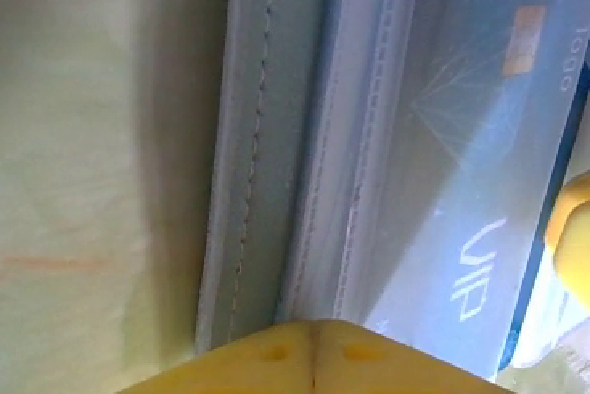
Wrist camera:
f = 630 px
fingertips to the blue credit card at column 484, row 150 - Right by 3 centimeters, up by 2 centimeters, forward by 2 centimeters
the card holder at column 275, row 102 relative to gripper - Left by 0 centimeters, up by 4 centimeters, back by 0 centimeters
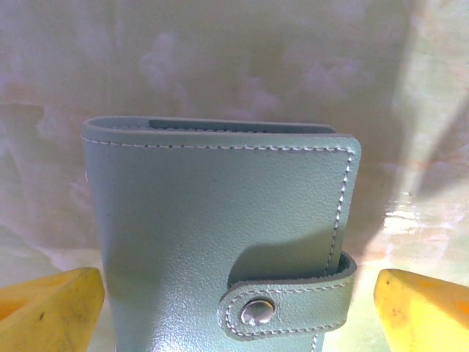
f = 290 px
fingertips to the card holder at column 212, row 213 - Left by 1 centimeter, up by 3 centimeters, back by 1 centimeter
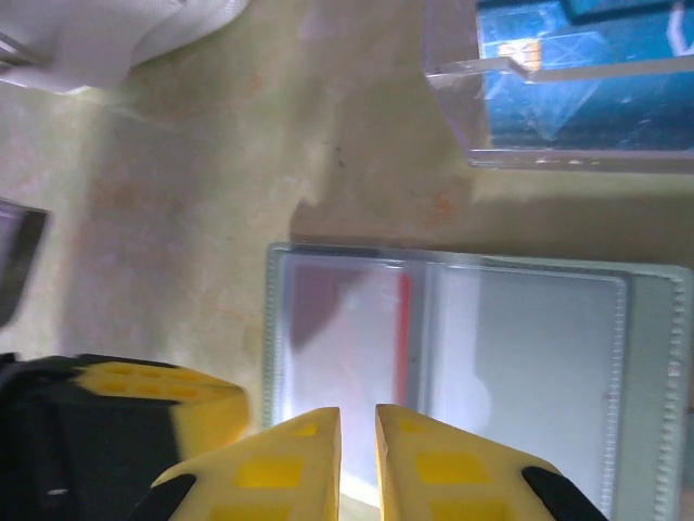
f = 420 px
fingertips to the blue card at column 607, row 109 - Right by 7 centimeters, up by 6 centimeters, forward by 5 centimeters
